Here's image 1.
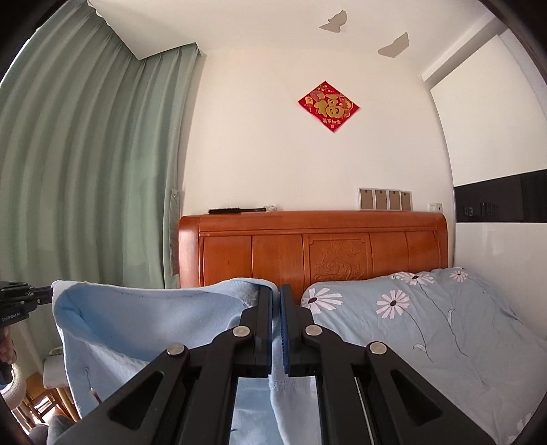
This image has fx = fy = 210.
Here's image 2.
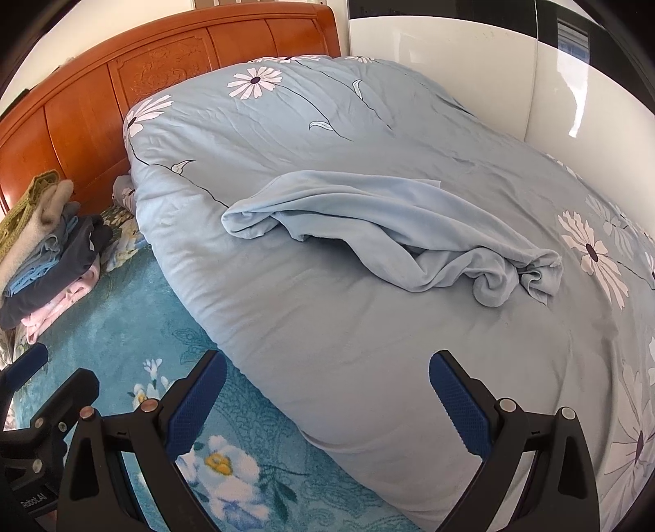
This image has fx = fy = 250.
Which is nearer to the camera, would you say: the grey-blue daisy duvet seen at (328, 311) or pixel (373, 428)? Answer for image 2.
Pixel (373, 428).
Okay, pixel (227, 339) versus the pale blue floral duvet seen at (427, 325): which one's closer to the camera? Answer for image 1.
Pixel (227, 339).
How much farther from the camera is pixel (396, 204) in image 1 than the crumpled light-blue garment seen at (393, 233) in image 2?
38.8 inches.
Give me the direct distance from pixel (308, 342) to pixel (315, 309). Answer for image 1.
About 32.9 inches.
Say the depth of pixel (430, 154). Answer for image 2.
About 19.9 inches.
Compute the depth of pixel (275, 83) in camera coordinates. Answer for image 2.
About 21.2 inches.
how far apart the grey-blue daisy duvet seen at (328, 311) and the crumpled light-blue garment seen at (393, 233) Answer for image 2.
About 4.3 inches.
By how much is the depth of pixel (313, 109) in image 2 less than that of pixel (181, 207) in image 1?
27.1 inches.
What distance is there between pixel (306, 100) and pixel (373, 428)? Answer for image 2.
About 29.2 inches.
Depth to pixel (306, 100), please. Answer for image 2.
About 22.3 inches.
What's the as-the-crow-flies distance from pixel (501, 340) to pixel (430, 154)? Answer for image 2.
About 18.8 inches.
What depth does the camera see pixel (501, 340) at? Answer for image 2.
About 7.8 inches.
